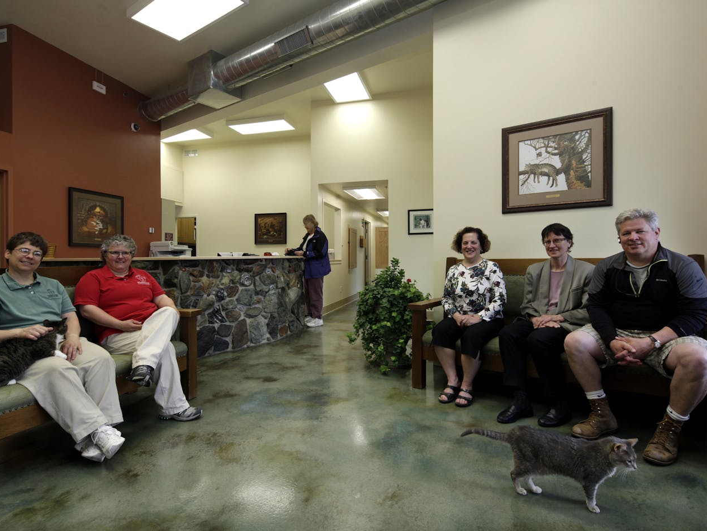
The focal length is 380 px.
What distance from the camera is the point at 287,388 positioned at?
2.90 meters

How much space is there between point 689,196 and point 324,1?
360 centimetres

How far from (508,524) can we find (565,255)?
175cm

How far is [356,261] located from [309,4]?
608 cm

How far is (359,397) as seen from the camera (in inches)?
107

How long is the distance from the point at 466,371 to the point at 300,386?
125 cm

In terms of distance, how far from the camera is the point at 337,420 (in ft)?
7.62

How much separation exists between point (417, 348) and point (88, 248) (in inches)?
186

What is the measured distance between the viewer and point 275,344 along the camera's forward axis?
172 inches

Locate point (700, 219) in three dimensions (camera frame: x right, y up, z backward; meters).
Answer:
(2.27, 0.30, -2.48)

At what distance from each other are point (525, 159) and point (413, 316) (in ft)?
5.17

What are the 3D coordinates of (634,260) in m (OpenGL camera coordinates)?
(1.57, 0.03, -2.12)

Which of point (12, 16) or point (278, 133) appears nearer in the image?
point (12, 16)

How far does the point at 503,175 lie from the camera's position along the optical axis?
3.17m

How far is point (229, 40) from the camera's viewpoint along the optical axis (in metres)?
4.52

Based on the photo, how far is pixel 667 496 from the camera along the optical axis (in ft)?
5.14

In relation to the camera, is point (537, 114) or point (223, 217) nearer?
point (537, 114)

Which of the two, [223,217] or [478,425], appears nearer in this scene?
[478,425]

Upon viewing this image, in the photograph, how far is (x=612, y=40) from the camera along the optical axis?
9.03 feet

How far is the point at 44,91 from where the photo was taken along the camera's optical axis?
14.8ft

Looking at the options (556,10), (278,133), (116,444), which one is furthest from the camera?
(278,133)

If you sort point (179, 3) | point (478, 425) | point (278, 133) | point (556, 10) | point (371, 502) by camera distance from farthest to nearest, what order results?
point (278, 133), point (179, 3), point (556, 10), point (478, 425), point (371, 502)

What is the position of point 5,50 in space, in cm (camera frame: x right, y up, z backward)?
(-384, 237, -418)
